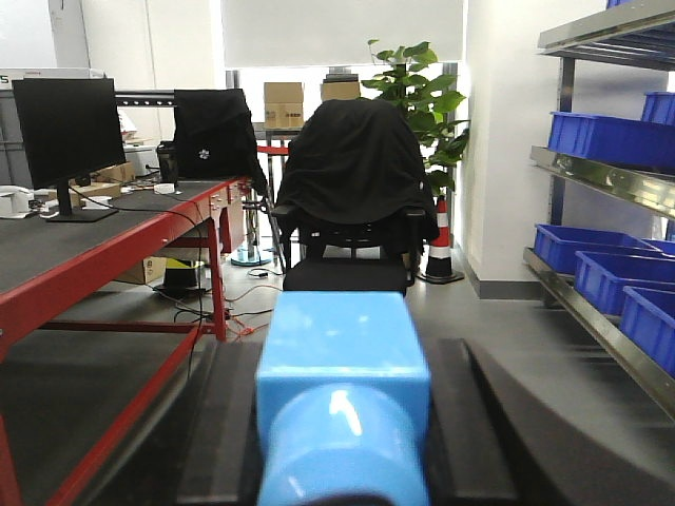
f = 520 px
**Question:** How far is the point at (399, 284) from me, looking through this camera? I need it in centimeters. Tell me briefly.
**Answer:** The point at (399, 284) appears at a camera distance of 196.6 centimeters.

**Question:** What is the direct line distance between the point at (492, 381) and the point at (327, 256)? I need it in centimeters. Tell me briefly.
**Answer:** The 3D distance between the point at (492, 381) and the point at (327, 256) comes to 233.4 centimeters.

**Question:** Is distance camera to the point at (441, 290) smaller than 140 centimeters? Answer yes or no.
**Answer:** no

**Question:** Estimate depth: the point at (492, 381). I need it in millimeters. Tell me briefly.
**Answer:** The range from the camera to the point at (492, 381) is 89 millimeters.

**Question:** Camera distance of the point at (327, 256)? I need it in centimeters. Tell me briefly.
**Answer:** The estimated depth of the point at (327, 256) from the camera is 242.2 centimeters.

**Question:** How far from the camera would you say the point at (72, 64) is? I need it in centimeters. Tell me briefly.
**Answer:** The distance between the lens and the point at (72, 64) is 317.8 centimeters.

